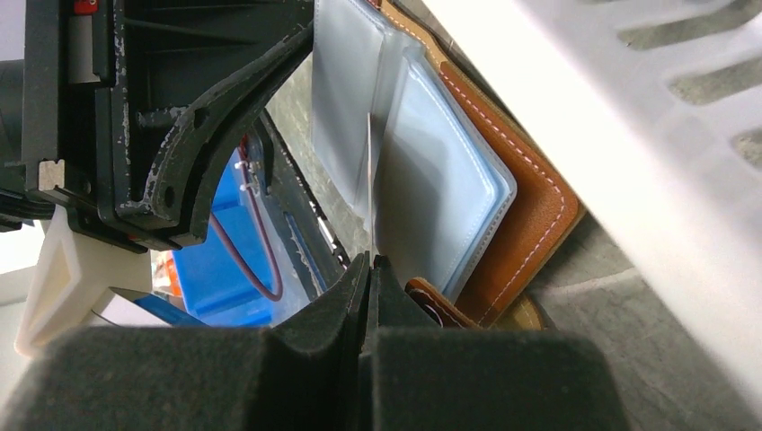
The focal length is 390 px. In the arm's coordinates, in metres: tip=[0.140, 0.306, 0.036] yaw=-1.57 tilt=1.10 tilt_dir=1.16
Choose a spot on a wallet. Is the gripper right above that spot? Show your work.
Wallet: at (440, 179)
Going straight down, the gripper lands at: (403, 252)
Gap right in the image ~ 0.017 m
Gap up in the image ~ 0.037 m
Image right, in the arm's axes = (cos(yaw), sin(yaw)) = (cos(-1.57), sin(-1.57)) = (0.001, -1.000)
Image up, in the arm's axes = (-sin(yaw), cos(yaw)) = (1.000, 0.001)
Move = gap right * image right + gap up * image up = 0.017 * (0.001, -1.000) + 0.037 * (1.000, 0.001) = (0.037, -0.017) m
Target = tip + move = (0.140, 0.306) + (0.037, -0.017) = (0.177, 0.289) m
Distance to move = sqrt(0.037**2 + (-0.017)**2) = 0.041 m
Lined up (within 0.02 m)? 0.041 >= 0.02, so no
